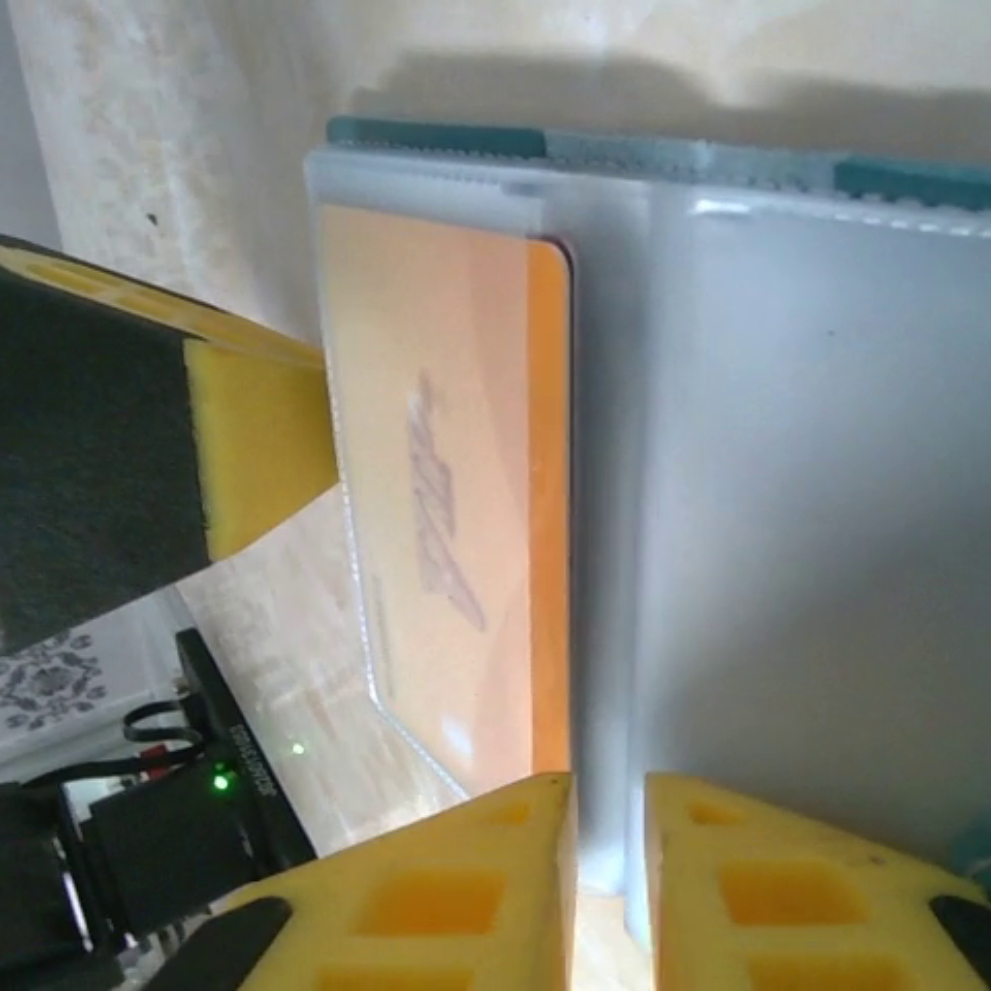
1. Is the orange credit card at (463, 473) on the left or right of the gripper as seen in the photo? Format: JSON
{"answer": "left"}
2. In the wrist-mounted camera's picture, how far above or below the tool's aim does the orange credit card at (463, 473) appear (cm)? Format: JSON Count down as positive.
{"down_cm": -3.2}
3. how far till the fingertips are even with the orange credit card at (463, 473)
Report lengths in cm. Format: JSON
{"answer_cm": 2.4}
